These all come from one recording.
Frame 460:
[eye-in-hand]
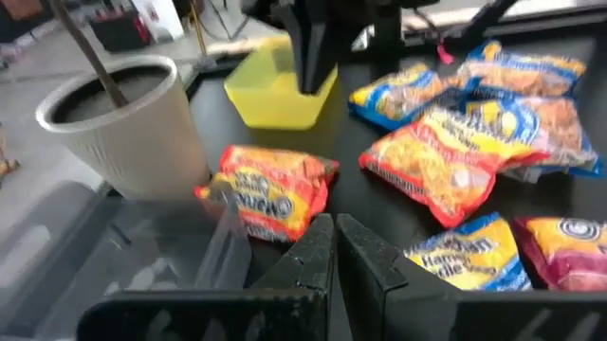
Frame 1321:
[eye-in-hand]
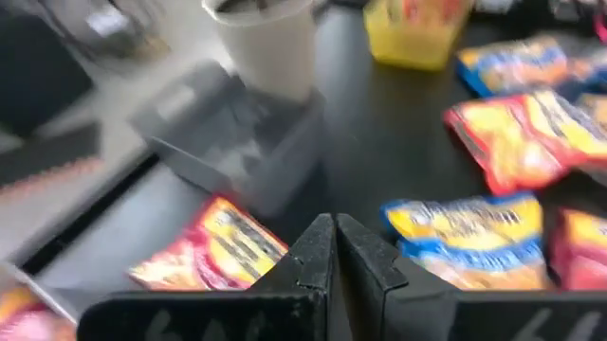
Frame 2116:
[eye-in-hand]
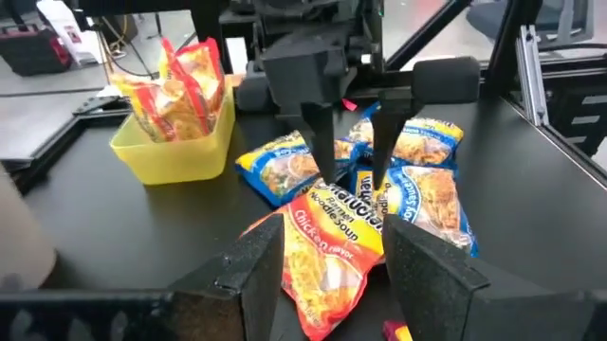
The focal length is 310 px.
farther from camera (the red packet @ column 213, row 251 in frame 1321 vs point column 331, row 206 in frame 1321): point column 331, row 206 in frame 1321
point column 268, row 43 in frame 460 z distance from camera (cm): 54.0
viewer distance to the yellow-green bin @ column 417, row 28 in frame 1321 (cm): 42.0
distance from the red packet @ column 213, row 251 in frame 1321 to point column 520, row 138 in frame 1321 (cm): 30.7
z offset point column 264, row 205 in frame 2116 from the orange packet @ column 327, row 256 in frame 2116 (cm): 10.7
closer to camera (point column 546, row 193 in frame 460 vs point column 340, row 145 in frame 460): point column 546, row 193 in frame 460
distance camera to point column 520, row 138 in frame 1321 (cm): 29.7
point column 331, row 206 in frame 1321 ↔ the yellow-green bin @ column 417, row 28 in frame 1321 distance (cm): 28.3
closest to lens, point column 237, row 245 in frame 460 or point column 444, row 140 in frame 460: point column 237, row 245 in frame 460
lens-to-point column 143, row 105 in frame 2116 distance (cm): 35.4
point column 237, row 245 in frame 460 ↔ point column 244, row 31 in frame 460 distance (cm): 366.9
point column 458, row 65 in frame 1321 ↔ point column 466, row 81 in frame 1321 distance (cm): 3.3
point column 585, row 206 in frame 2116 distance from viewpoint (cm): 31.9
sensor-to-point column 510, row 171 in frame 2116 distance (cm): 36.9
